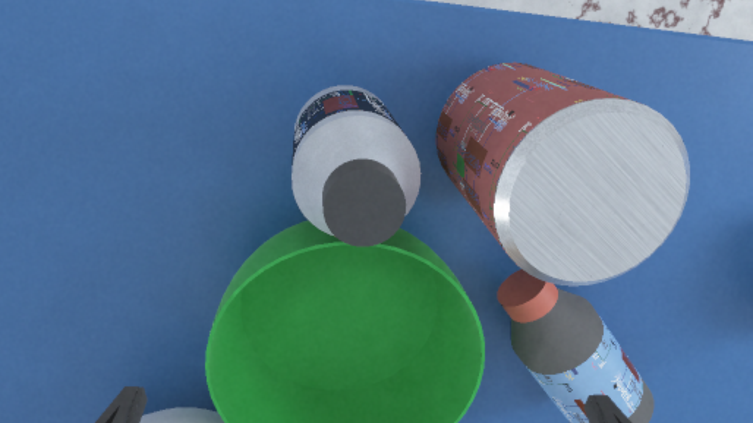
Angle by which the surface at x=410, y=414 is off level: 83°
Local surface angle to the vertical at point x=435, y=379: 11°
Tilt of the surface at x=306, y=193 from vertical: 32°
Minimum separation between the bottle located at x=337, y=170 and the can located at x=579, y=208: 22 mm
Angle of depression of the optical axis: 68°
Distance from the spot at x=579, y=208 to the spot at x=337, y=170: 90 mm
